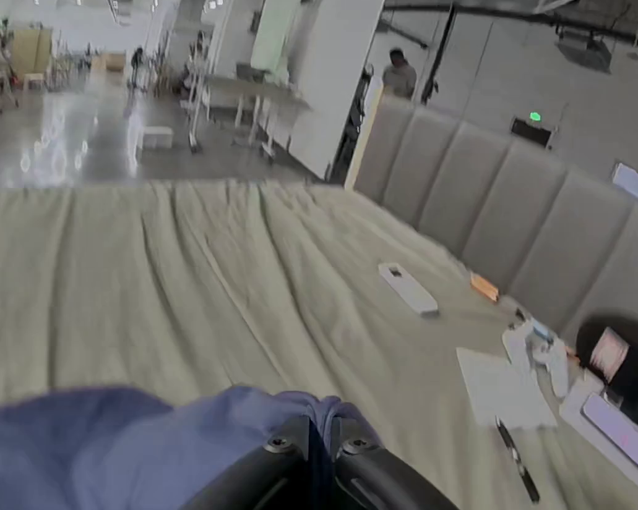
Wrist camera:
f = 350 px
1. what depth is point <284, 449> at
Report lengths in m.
0.08 meters
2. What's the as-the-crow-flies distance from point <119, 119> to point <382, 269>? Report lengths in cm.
429 centimeters
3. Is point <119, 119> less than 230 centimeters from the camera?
no
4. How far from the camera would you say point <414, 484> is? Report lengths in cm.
6 centimeters
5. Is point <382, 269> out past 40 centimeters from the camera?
yes
